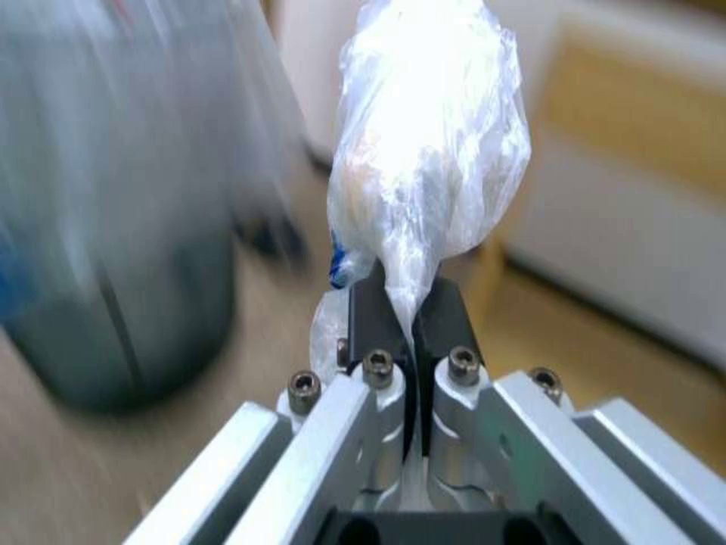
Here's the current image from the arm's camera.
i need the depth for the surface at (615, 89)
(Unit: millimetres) around 489 millimetres
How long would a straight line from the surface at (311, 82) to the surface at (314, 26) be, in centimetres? around 13.7 centimetres
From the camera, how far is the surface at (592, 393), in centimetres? around 57.5 centimetres
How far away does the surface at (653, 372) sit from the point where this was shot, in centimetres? around 65.7 centimetres
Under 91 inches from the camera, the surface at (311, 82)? yes
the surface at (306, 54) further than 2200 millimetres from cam no
